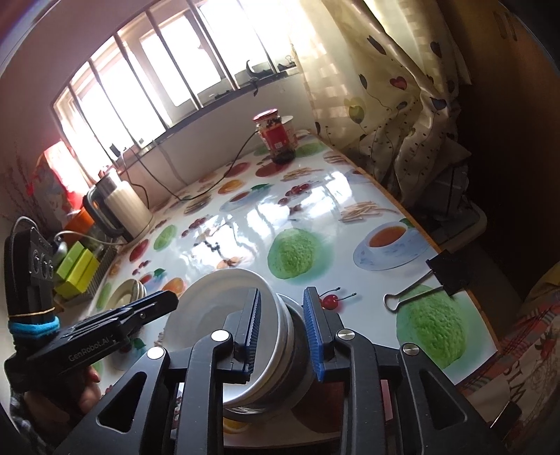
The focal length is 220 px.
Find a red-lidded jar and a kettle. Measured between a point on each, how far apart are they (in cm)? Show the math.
Red-lidded jar: pixel (273, 134), depth ~ 47.1 cm
Kettle: pixel (115, 207), depth ~ 50.2 cm
Offset in the image plane ~ 49.9 cm
Depth offset = 50.2 - 47.1 = 3.1 cm
Distance = sqrt(offset in the image plane**2 + depth offset**2) = sqrt(49.9**2 + 3.1**2) = 50.0 cm
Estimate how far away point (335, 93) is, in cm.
46.5
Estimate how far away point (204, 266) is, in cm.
35.1
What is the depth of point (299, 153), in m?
0.533
